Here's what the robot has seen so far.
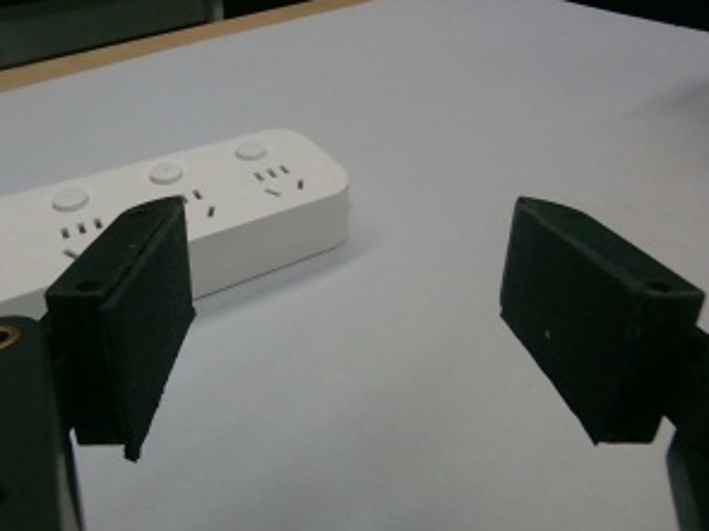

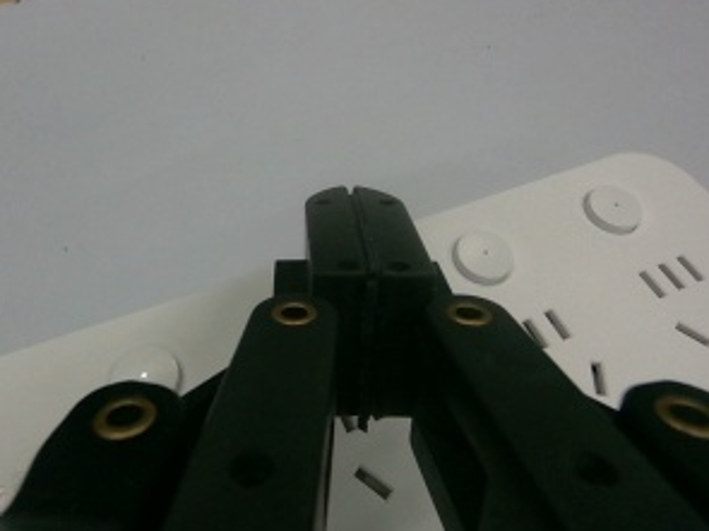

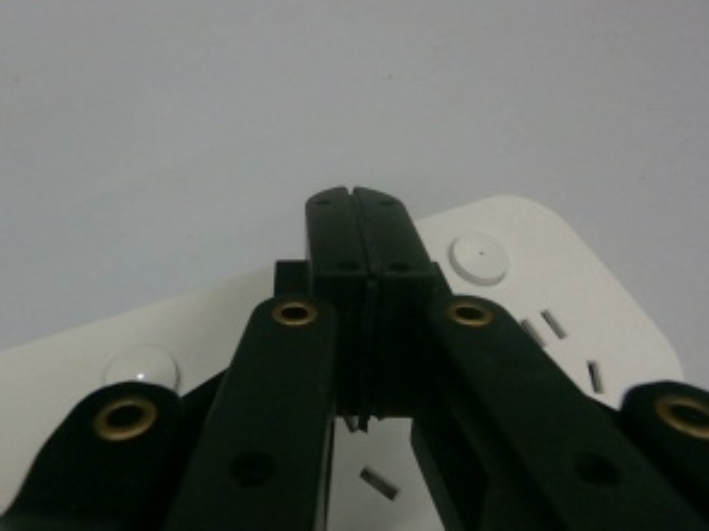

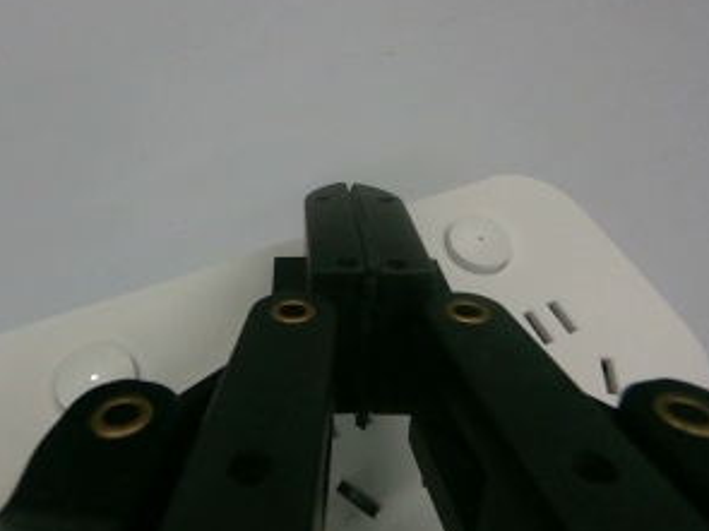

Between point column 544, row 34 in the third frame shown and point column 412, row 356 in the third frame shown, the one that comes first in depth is point column 412, row 356 in the third frame shown.
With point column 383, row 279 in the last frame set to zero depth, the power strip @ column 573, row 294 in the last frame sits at 35 millimeters.
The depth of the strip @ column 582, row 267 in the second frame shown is 135 millimeters.
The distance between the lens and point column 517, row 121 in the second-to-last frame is 221 millimeters.
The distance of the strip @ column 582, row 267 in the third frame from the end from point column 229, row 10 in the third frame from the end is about 189 millimeters.
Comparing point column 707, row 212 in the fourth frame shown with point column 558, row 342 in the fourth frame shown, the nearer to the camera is point column 558, row 342 in the fourth frame shown.
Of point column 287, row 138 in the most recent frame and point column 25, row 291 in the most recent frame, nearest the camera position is point column 25, row 291 in the most recent frame.
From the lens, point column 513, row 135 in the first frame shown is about 349 millimeters away.
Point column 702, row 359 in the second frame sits 125 millimeters from the camera.
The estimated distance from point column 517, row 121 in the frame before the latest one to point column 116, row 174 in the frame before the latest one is 159 millimeters.
